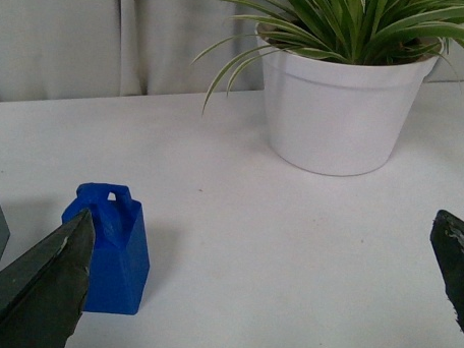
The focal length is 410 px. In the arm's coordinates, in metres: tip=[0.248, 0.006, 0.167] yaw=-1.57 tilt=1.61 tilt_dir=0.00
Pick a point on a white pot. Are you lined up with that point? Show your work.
White pot: at (343, 108)
Where the gripper would land, going straight down: below the image
Gap right in the image ≈ 0.101 m
Gap up in the image ≈ 0.258 m
Image right, in the arm's axes = (cos(yaw), sin(yaw)) = (cos(-1.57), sin(-1.57)) = (0.001, -1.000)
Image up, in the arm's axes = (-sin(yaw), cos(yaw)) = (1.000, 0.001)
Move = gap right · image right + gap up · image up = 0.101 · (0.001, -1.000) + 0.258 · (1.000, 0.001) = (0.258, -0.101) m
Goal = tip + move = (0.248, 0.006) + (0.258, -0.101) = (0.506, -0.095) m
Length of the move = √(0.258² + (-0.101)²) = 0.277 m
Lined up (within 0.02 m)? 0.277 ≥ 0.02, so no
